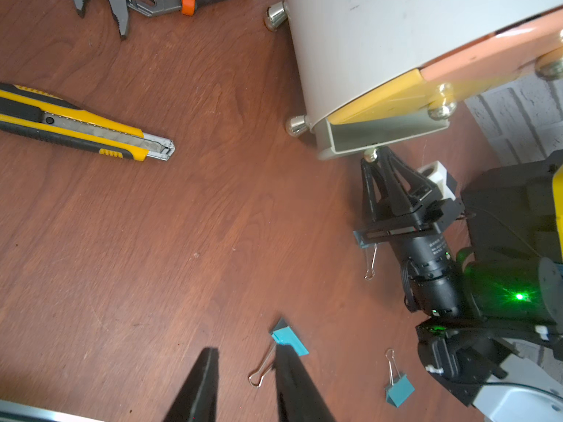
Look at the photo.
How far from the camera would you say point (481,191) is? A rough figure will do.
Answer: About 55 cm.
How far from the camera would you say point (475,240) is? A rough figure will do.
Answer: About 59 cm.
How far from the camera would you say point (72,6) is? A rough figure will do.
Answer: About 20 cm.
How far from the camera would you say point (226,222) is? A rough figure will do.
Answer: About 28 cm.
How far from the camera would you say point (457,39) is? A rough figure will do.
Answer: About 15 cm.
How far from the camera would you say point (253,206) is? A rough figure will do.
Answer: About 30 cm.
